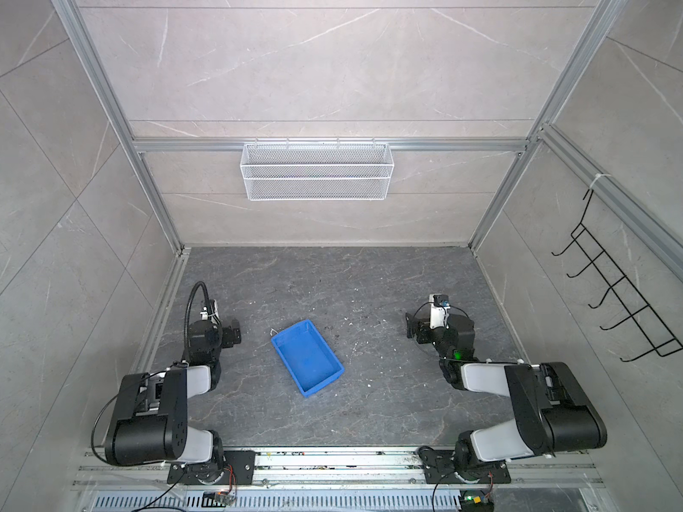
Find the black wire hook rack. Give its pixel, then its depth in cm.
(640, 311), 63.8 cm
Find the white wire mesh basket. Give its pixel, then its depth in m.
(287, 168), 0.928 m
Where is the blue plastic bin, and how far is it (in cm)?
(302, 349), 94.1 cm
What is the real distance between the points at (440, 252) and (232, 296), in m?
0.811
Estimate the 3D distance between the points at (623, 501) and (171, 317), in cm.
125.2
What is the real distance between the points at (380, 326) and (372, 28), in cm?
80.1
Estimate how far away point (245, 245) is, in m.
1.259
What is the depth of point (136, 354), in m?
0.995
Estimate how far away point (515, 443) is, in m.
0.528
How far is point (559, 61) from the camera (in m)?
0.789
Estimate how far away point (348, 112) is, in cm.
88.0
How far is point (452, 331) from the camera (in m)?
0.731
